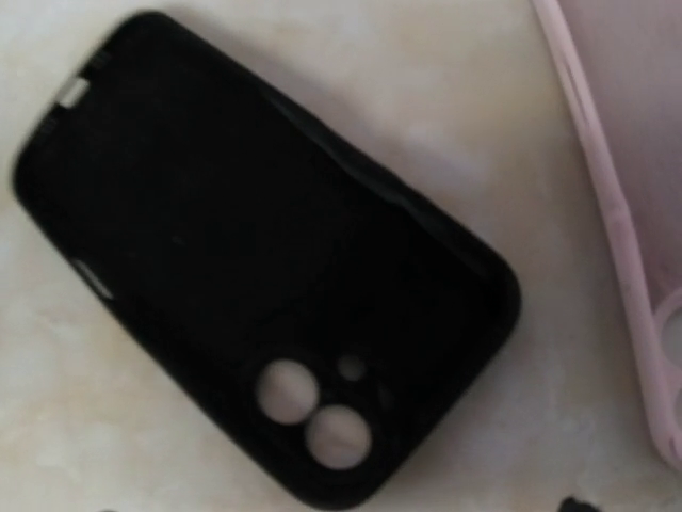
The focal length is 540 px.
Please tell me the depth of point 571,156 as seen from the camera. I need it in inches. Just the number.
5.2

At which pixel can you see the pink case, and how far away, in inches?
639,118, 5.0in

